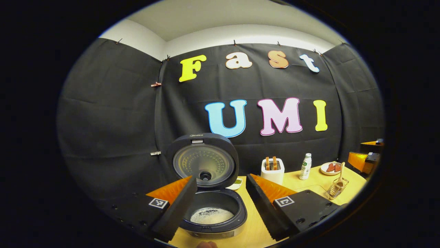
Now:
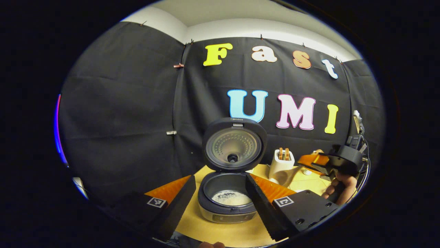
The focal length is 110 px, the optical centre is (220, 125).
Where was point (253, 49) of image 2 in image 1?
[227, 57]
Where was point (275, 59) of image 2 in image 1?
[250, 64]
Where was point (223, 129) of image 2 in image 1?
[184, 147]
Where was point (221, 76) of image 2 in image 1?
[198, 90]
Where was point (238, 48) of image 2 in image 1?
[211, 58]
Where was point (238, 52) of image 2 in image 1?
[212, 63]
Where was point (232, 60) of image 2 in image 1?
[207, 72]
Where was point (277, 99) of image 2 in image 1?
[258, 105]
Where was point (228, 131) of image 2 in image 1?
[190, 149]
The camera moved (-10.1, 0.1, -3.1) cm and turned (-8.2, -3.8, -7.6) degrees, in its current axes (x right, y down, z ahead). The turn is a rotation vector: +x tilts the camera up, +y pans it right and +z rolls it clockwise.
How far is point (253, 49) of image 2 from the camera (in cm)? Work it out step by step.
Same point in image 1: (227, 57)
Lens distortion: too large to triangulate
Depth by eye: about 77.9 cm
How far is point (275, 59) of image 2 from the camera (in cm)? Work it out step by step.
Same point in image 1: (250, 64)
Lens distortion: too large to triangulate
Depth by eye: about 73.8 cm
